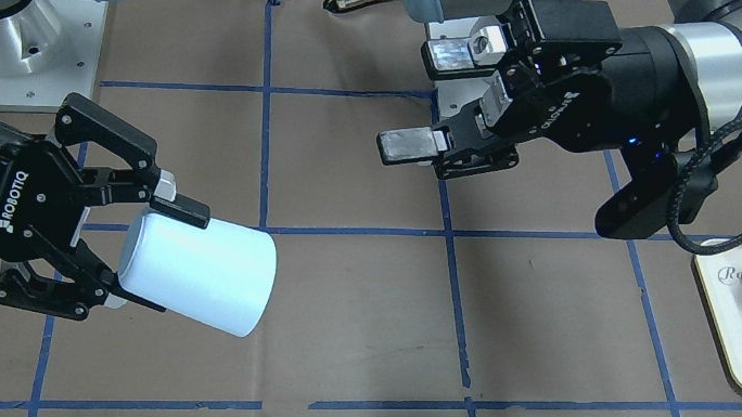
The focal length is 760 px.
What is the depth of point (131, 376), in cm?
86.3
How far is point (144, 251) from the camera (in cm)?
46.3
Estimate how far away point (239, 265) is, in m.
0.481
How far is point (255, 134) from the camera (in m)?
1.043
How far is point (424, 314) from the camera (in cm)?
91.7
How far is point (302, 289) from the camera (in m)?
0.929
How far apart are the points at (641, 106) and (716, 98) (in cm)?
5.2
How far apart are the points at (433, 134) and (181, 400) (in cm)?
48.0
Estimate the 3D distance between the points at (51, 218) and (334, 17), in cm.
81.3
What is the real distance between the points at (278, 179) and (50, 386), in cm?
38.9
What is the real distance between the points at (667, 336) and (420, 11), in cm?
50.3
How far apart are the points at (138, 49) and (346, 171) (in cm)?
37.2
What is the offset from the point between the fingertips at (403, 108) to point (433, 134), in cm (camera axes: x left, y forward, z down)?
-2.6, 5.2, 0.4
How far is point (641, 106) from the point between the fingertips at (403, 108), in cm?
14.3
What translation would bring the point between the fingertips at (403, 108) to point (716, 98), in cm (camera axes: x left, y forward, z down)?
-19.3, 1.7, -1.1
